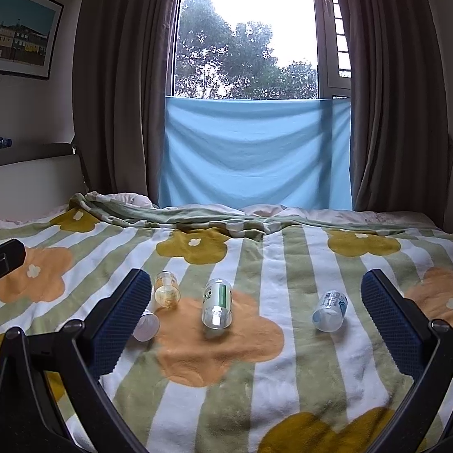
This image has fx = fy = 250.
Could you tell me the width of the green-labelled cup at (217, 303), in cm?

about 5.7cm

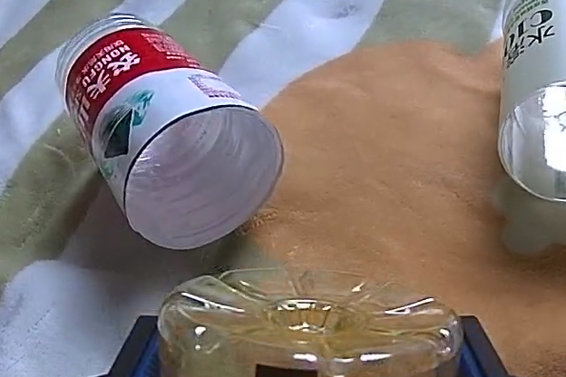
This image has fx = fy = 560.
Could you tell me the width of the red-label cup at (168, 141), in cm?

about 5.9cm

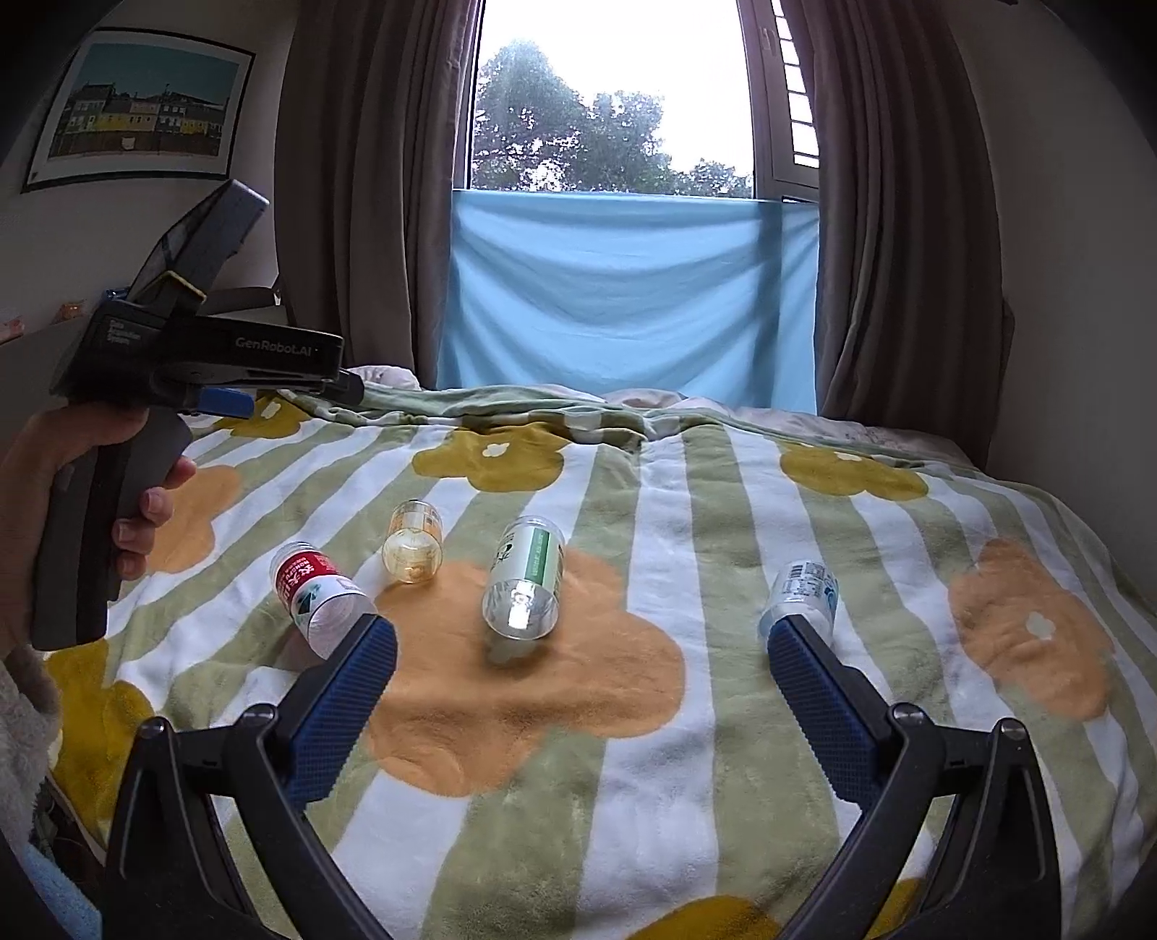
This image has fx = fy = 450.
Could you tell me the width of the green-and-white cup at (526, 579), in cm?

about 5.8cm

